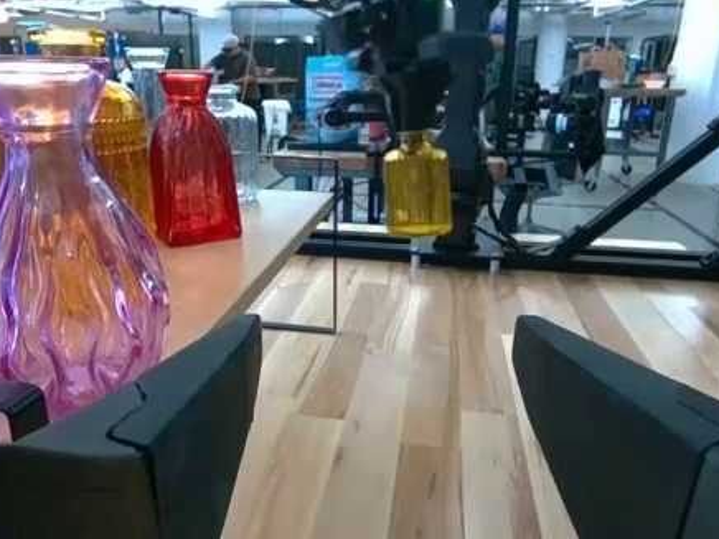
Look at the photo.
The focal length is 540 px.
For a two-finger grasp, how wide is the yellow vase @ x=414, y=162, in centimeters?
6.0 cm
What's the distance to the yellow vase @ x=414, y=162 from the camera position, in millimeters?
487 mm
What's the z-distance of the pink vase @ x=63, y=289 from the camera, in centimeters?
15.2 cm
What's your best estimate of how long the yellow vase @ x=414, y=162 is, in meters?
0.097 m
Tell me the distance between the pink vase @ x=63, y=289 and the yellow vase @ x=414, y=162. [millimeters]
375 mm
